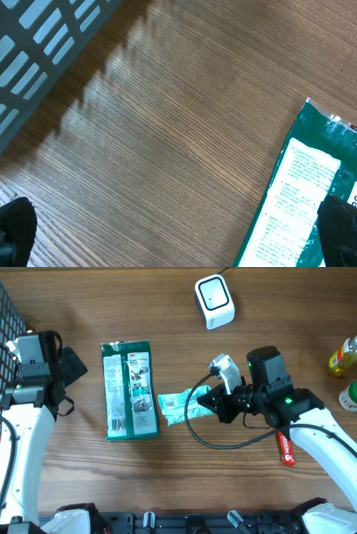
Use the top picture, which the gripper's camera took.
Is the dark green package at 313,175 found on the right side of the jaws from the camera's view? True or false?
True.
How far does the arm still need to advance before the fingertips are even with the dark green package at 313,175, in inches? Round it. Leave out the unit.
5
